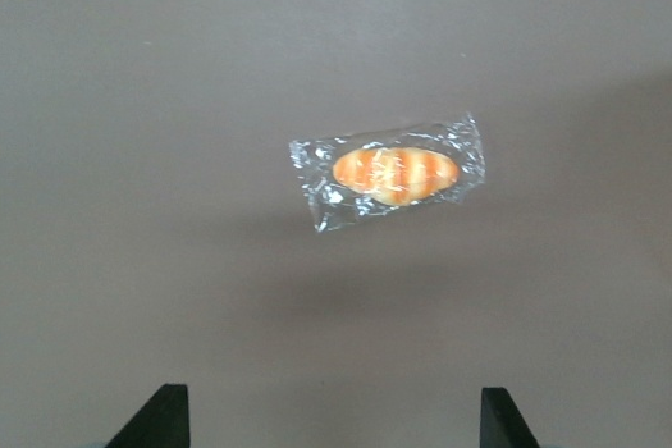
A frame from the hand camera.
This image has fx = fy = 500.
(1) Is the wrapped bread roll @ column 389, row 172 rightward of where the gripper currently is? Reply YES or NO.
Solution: YES
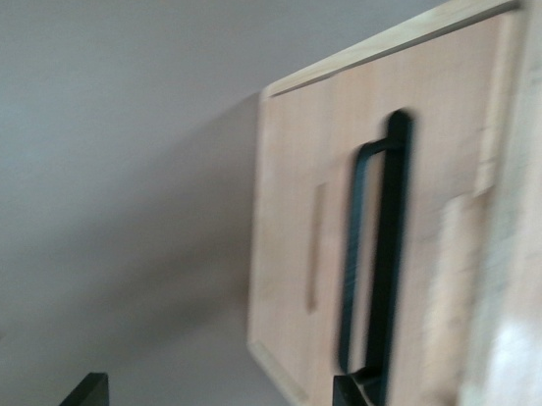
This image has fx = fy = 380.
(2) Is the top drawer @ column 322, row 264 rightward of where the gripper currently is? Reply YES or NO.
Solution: YES
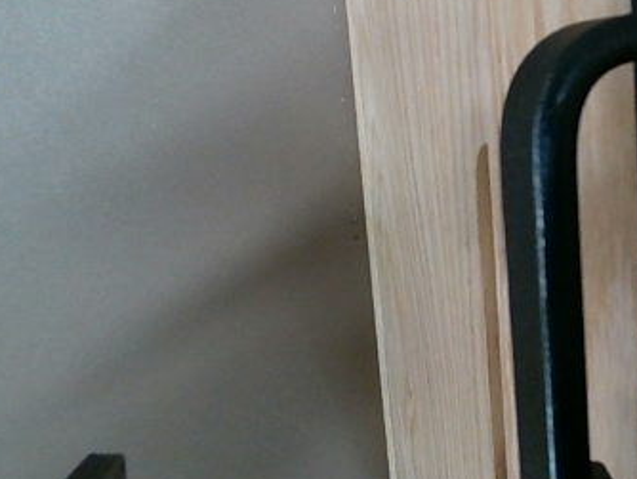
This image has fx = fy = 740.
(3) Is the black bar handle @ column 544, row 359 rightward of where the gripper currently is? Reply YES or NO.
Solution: YES
